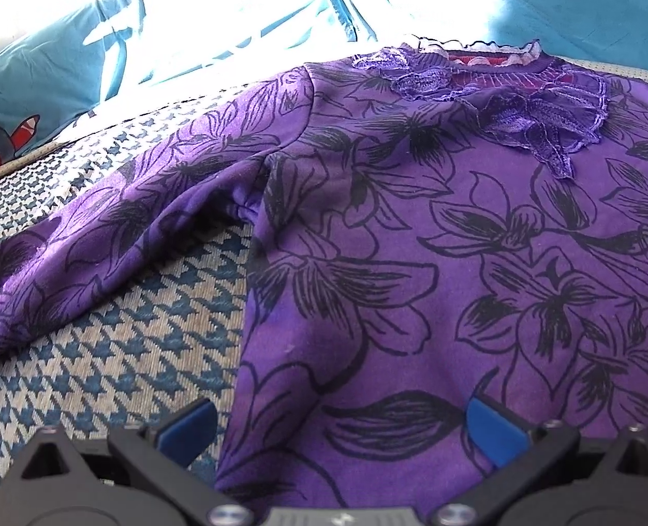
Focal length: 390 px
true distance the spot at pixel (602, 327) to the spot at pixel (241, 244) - 0.203 metres.
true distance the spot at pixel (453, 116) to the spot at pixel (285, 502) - 0.263 metres.
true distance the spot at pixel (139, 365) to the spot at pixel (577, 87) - 0.444 metres.
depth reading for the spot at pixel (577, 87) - 0.306 metres.
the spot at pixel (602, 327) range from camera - 0.151 metres.
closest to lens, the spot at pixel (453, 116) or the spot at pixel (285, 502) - The spot at pixel (285, 502).
